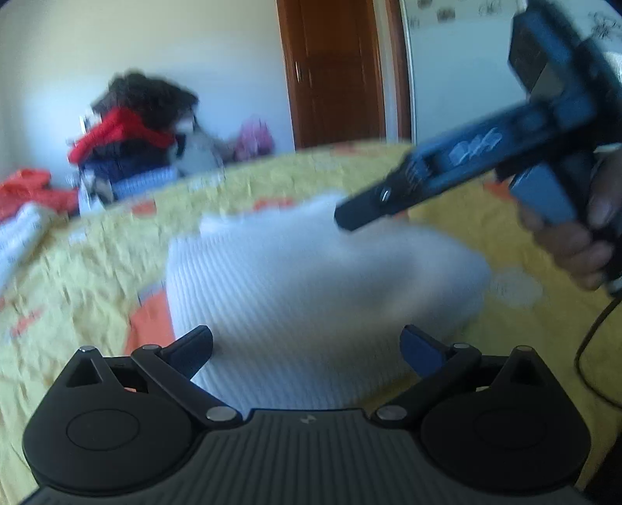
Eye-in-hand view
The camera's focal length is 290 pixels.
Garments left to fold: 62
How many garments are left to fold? There are 62 garments left to fold.
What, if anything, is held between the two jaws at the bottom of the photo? The jaws are open and nothing appears to be held between them.
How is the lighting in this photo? Bright indoor light
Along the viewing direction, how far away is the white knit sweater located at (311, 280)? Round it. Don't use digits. Eighteen centimetres.
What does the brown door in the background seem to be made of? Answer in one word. Wood
